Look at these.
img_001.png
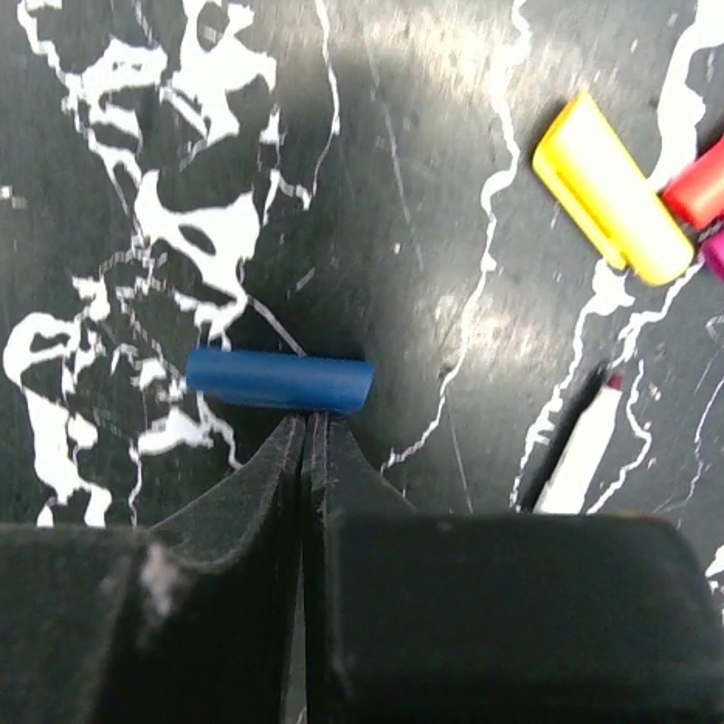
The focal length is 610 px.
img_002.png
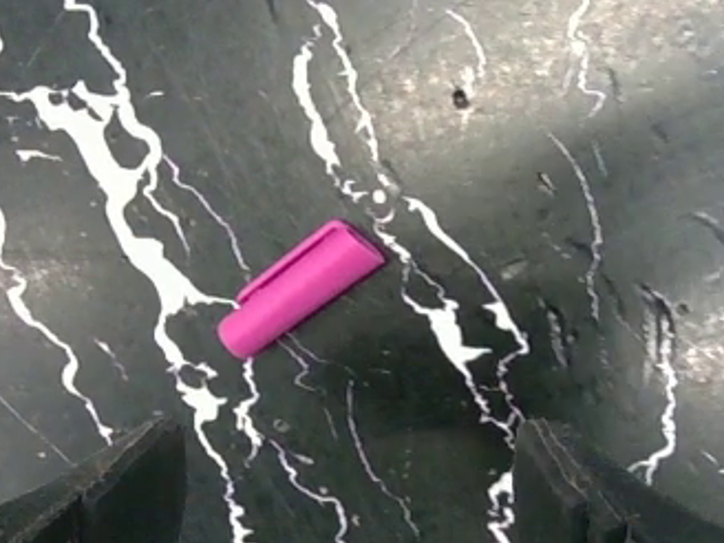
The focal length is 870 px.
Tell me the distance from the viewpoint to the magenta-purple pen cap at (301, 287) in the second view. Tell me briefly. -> Looks like 196 mm.
